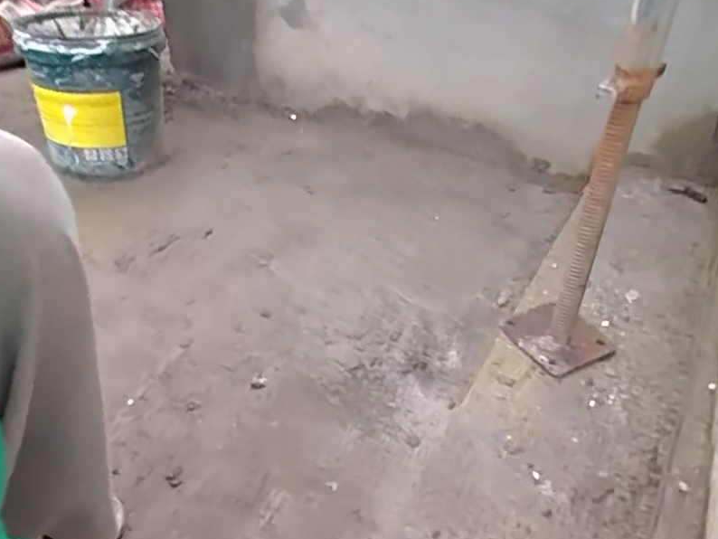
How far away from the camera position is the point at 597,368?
77.5 cm

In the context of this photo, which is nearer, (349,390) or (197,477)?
(197,477)

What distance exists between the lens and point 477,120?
1443 mm

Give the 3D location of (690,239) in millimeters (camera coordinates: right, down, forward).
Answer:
(599, -55, 1079)

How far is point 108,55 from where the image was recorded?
115.9 centimetres

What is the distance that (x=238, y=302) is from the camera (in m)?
0.973

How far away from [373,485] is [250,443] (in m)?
0.161

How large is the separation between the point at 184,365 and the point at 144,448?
152 mm

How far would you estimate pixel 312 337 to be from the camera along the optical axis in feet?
2.972

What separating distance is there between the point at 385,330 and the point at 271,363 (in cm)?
19.3

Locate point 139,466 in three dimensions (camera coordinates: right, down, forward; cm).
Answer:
(-26.1, 23.4, 69.6)

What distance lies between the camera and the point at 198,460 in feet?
2.320

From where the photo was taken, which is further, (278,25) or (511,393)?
(278,25)

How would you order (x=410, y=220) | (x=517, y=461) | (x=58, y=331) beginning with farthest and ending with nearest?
1. (x=410, y=220)
2. (x=517, y=461)
3. (x=58, y=331)

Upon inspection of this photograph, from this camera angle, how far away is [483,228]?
1257 mm

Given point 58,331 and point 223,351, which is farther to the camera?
point 223,351

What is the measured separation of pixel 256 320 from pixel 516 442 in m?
0.453

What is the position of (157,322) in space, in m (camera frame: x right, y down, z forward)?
(-0.316, 0.083, 0.916)

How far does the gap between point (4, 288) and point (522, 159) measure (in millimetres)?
1274

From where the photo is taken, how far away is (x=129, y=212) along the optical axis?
1243 mm

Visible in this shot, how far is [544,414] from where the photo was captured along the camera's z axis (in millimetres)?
712

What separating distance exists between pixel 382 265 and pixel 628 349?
17.68 inches

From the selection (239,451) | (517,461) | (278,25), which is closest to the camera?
(517,461)
